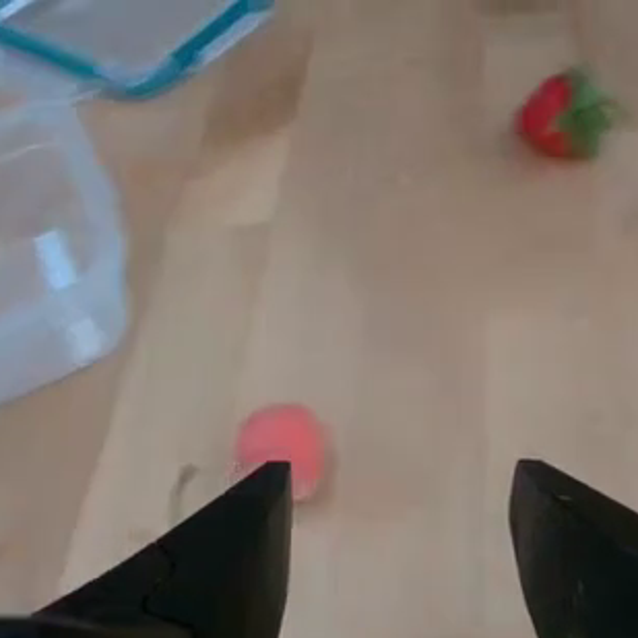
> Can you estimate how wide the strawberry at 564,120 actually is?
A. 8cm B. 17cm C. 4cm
C. 4cm
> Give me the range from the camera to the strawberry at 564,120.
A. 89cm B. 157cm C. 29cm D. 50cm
C. 29cm
